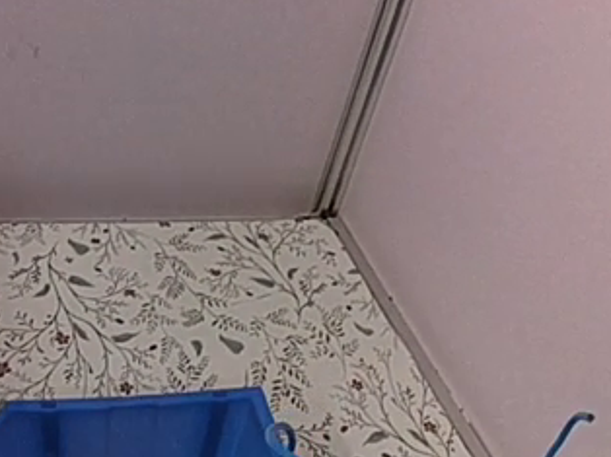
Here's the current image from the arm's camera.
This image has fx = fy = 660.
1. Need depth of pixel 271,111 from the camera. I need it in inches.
34.8in
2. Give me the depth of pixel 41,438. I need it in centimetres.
47.1cm
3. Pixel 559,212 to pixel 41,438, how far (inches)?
19.6in
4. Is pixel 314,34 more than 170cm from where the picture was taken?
No
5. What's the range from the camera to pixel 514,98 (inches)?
25.6in
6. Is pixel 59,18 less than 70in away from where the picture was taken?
Yes
